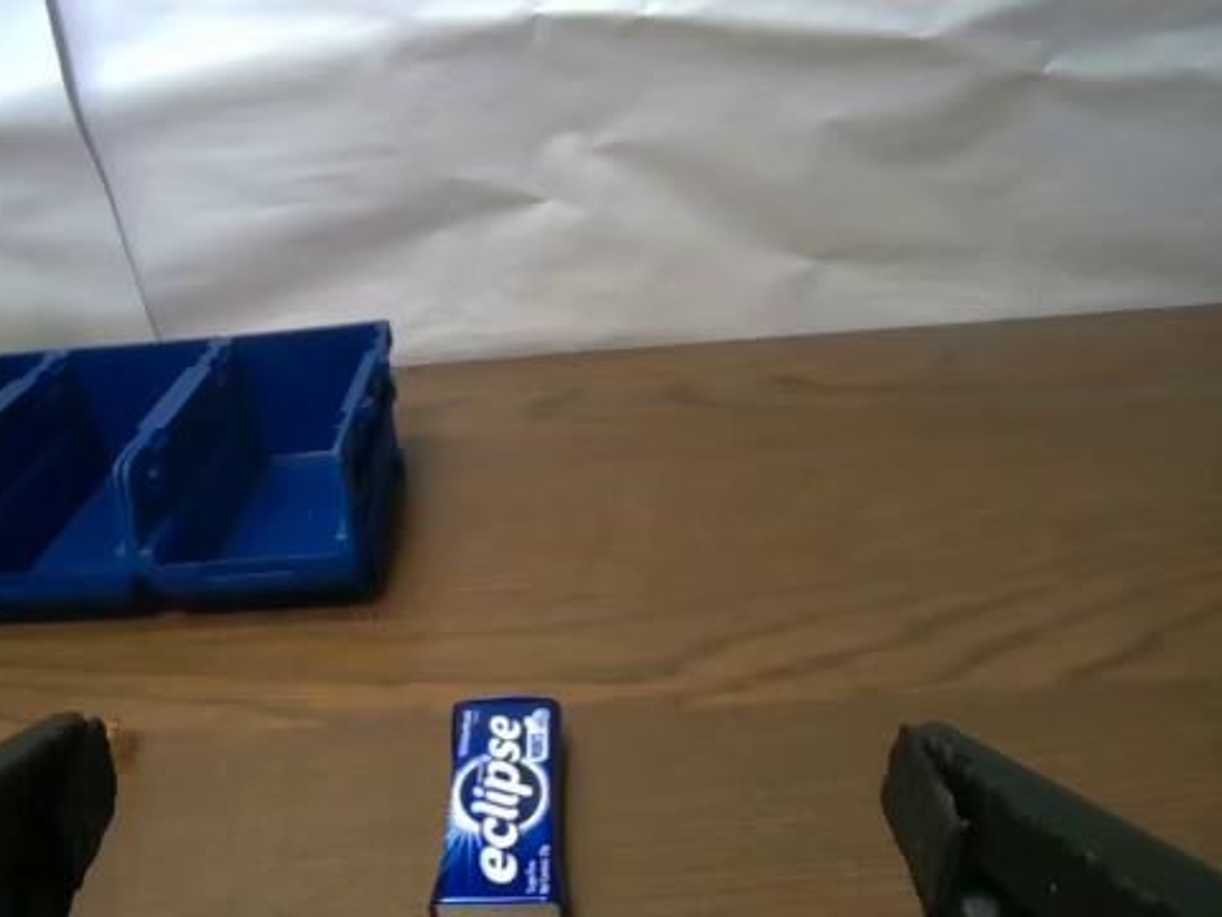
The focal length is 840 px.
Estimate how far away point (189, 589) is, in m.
0.374
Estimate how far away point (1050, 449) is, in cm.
45.5
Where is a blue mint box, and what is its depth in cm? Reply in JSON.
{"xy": [502, 839], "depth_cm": 25.3}
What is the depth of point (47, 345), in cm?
62.3
